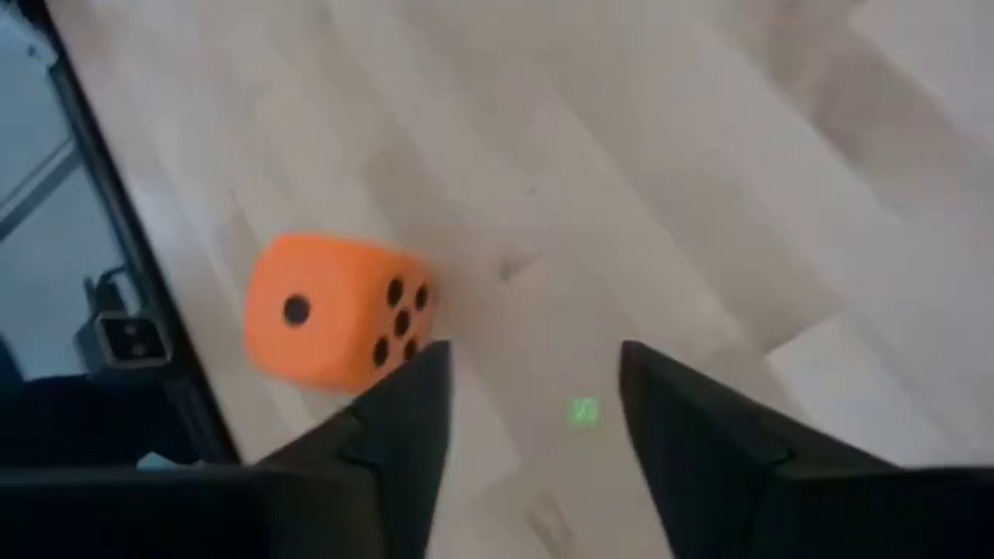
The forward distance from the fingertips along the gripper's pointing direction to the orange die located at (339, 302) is 0.124 meters.
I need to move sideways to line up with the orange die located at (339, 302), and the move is 0.084 meters left.
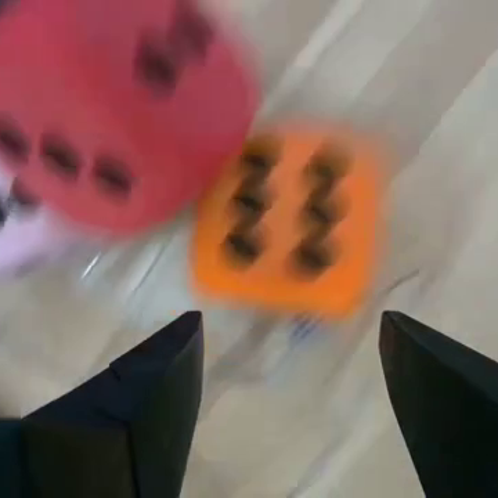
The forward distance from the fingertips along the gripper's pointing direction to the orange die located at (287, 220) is 0.096 meters.
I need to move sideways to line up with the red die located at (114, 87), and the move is 0.057 meters left.
